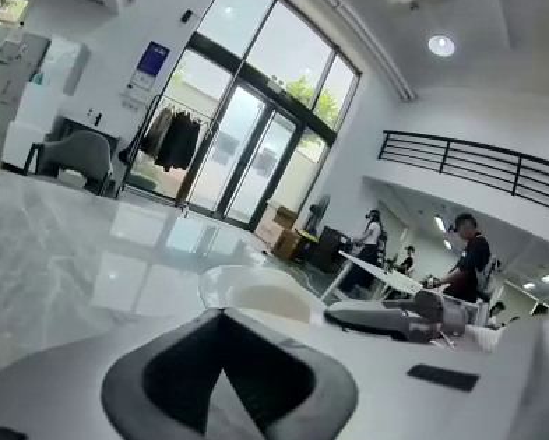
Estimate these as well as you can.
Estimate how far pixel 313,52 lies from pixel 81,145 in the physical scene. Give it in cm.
It's about 447.7 centimetres.

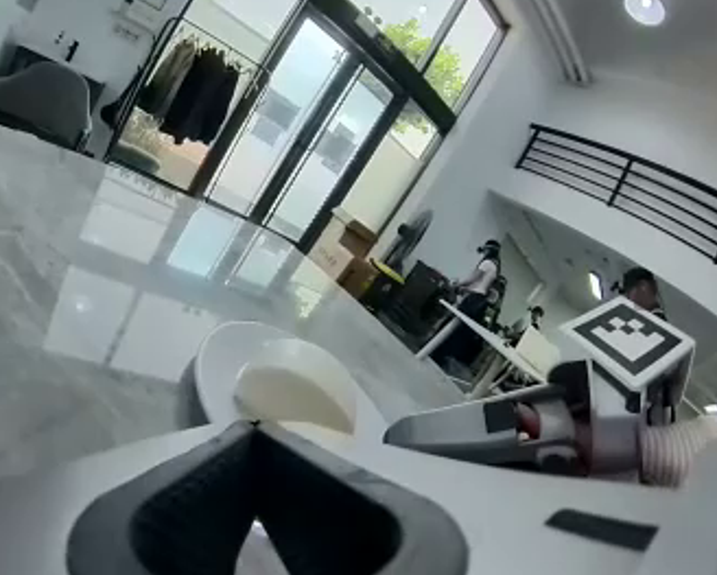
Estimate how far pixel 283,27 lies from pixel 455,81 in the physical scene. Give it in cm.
It's about 249.4 centimetres.

